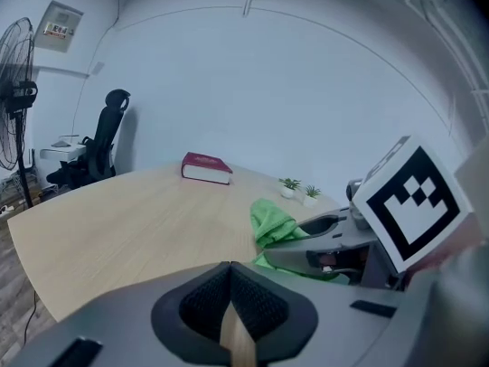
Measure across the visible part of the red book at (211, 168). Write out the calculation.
Physical size ≈ 17.2 cm
Edges: (181, 163), (231, 172)
Size in the image = √((231 - 181)² + (172 - 163)²) = 51 px
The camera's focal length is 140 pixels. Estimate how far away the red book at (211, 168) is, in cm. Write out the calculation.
Depth = focal length × physical size / size in the image = 140 × 17.2 / 51 = 47.2 cm
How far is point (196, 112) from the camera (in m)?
0.966
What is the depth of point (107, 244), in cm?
14.1
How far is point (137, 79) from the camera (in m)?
0.950
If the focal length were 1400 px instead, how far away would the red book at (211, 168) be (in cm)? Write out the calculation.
Depth = focal length × physical size / size in the image = 1400 × 17.2 / 51 = 472.2 cm
